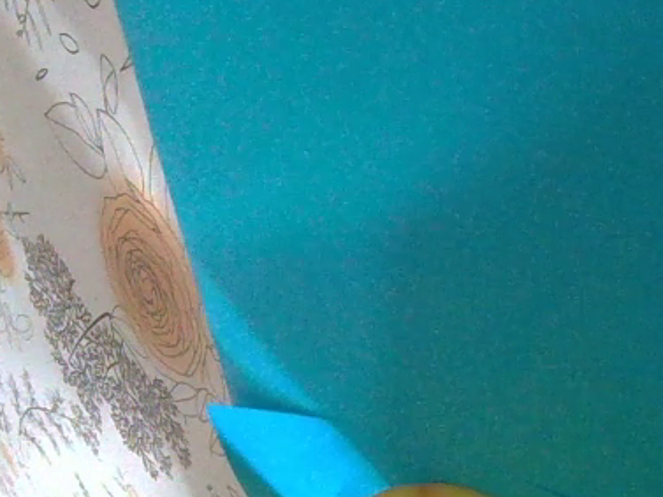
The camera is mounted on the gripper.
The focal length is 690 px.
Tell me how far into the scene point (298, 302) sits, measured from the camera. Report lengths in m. Roughly 0.101 metres.
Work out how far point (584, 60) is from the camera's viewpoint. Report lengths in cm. 5.5 centimetres.
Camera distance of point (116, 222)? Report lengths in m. Around 0.144 metres.
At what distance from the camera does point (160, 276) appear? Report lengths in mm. The camera is 137 millimetres from point (160, 276).
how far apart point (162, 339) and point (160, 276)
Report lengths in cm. It comes to 1.7 centimetres.
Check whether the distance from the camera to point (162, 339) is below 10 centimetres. no
